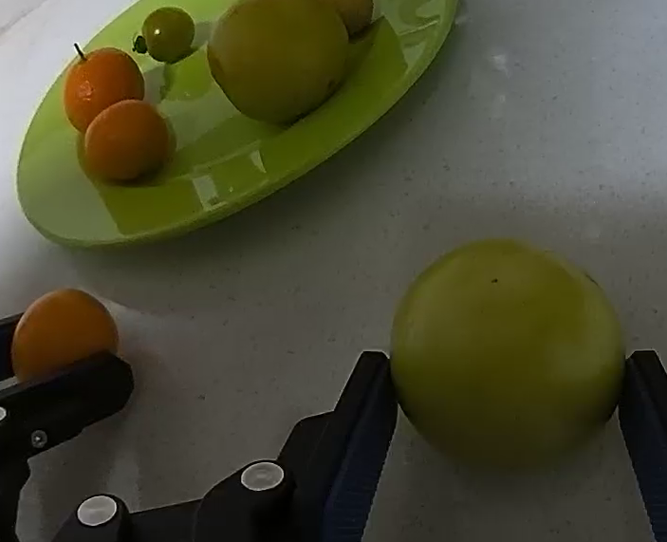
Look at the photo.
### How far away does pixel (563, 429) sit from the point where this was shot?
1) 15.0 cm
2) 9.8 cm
2

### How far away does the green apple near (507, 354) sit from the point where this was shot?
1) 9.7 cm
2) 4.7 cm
1

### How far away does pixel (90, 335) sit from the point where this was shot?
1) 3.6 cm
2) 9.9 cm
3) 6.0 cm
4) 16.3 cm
4

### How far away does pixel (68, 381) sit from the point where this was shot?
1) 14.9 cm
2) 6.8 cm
1

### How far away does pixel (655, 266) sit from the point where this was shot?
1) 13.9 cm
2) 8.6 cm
1

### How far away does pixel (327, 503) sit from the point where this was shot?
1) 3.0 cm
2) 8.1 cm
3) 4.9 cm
2

